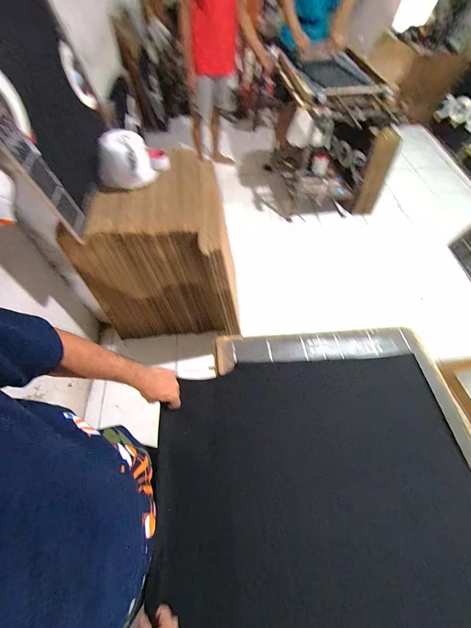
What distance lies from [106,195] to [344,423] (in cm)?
118.1

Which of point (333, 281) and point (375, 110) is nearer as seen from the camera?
point (375, 110)

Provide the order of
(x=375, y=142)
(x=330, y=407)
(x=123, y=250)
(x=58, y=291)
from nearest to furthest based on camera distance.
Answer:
1. (x=330, y=407)
2. (x=123, y=250)
3. (x=58, y=291)
4. (x=375, y=142)

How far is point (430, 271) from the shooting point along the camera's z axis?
7.348 feet

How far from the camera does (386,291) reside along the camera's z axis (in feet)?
7.639

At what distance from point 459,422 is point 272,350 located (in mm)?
529

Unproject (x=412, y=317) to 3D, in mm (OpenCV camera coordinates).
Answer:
(1478, 48, 2237)

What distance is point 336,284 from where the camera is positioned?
2.577 metres

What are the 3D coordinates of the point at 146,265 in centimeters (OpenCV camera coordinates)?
(-38.2, -20.1, 108.6)

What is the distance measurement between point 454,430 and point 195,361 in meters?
1.173

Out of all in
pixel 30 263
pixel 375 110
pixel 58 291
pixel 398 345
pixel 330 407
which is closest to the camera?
pixel 330 407

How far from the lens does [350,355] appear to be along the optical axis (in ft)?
2.418

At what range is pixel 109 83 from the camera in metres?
2.140

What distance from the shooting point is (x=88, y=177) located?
1182 millimetres

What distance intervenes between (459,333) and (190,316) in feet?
6.798

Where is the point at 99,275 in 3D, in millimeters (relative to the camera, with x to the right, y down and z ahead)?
(-602, -163, 1108)

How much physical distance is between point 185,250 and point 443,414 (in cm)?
99.6

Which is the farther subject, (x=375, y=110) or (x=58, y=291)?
(x=375, y=110)

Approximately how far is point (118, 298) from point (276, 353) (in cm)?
88.0

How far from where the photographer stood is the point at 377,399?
800mm

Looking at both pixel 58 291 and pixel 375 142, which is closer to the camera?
pixel 58 291

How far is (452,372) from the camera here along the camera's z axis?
145.5 centimetres

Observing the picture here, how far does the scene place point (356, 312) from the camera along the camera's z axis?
251.3 cm
